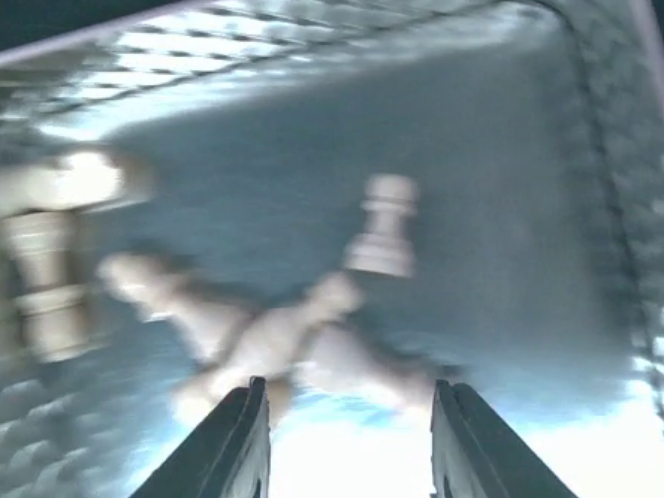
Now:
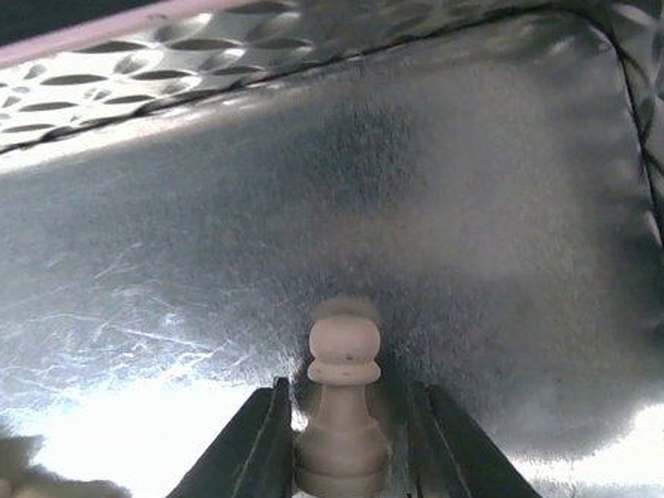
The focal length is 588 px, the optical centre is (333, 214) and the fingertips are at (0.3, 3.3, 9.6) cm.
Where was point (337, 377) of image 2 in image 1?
[381, 206]
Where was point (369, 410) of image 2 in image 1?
[403, 234]
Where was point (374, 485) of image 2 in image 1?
[404, 273]
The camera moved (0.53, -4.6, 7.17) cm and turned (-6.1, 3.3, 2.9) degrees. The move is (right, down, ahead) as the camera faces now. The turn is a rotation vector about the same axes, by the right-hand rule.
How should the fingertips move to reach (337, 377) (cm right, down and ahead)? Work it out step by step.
Match in image 1: (381, 206)
Lens distortion: small
With the camera's turn undone = (381, 206) rotated by (6.1, -3.3, -2.9) degrees = (345, 142)
Disparity in y = 142 - 377 = -235 px
Pixels from centre = 142 - 214 = -72 px
Depth = (focal length * move down - pixels from centre * move ahead) / disparity = (588 * (-4.6) - (-72) * 7.17) / (-235) = (-2704.8 - (-516.24)) / (-235) = -2188.56 / (-235) = 9.3 cm
Right of the camera = (x - centre x) * depth / focal length = (337 - 333) * 9.3 / 588 = 0.1 cm
Down from the camera = (y - centre y) * depth / focal length = (377 - 214) * 9.3 / 588 = 2.6 cm
From the fingertips = (right, down, depth) - fingertips = (0.1, 2.6, 9.3) - (0.3, 3.3, 9.6) = (-0.2, -0.7, -0.3) cm
Between the fingers? yes
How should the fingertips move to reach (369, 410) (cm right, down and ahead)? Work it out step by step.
Match in image 1: (403, 234)
Lens distortion: small
With the camera's turn undone = (403, 234) rotated by (6.1, -3.3, -2.9) degrees = (368, 169)
Disparity in y = 169 - 410 = -241 px
Pixels from centre = 169 - 214 = -45 px
Depth = (focal length * move down - pixels from centre * move ahead) / disparity = (588 * (-4.6) - (-45) * 7.17) / (-241) = (-2704.8 - (-322.65)) / (-241) = -2382.15 / (-241) = 9.9 cm
Right of the camera = (x - centre x) * depth / focal length = (369 - 333) * 9.9 / 588 = 0.6 cm
Down from the camera = (y - centre y) * depth / focal length = (410 - 214) * 9.9 / 588 = 3.3 cm
From the fingertips = (right, down, depth) - fingertips = (0.6, 3.3, 9.9) - (0.3, 3.3, 9.6) = (0.3, 0.0, 0.3) cm
Between the fingers? yes
